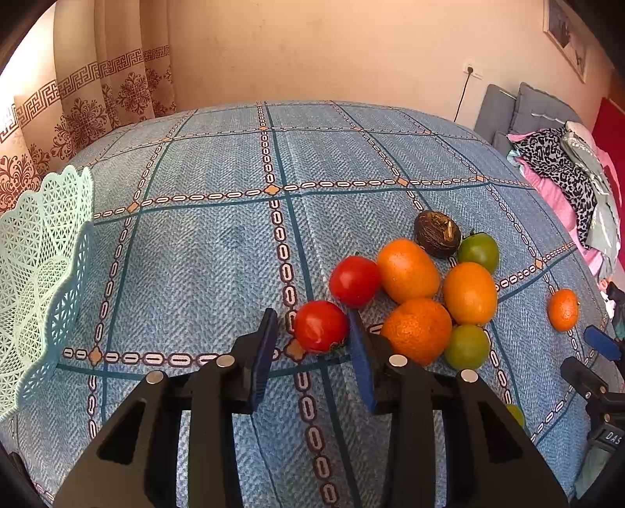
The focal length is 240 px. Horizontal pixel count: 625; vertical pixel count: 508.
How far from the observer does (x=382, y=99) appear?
3.197ft

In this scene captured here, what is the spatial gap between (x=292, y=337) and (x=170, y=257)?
97 mm

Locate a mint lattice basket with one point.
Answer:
[39,274]

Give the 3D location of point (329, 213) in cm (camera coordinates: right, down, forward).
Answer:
(1.5, -3.4, 18.5)

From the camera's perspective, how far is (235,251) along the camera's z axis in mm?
155

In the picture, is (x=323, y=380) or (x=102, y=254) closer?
(x=323, y=380)

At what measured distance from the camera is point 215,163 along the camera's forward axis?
215mm

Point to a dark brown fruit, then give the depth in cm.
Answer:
[438,233], 15.6 cm

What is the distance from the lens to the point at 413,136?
30.3cm

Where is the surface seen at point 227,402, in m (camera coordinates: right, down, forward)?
(-0.026, 0.046, 0.062)

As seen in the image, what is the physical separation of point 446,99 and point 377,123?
1.14 m

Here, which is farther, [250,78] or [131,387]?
[250,78]

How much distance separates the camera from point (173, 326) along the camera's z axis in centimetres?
11.6

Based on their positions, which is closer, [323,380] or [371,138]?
[323,380]

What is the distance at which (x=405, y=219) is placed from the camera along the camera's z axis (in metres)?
0.19

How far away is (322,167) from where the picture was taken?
21.9 cm

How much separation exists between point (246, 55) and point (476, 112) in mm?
1351

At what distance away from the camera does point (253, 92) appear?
867 millimetres

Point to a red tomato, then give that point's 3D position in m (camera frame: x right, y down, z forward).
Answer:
(320,326), at (0.005, 0.033, 0.109)

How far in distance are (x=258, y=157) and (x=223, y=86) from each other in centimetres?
92.6
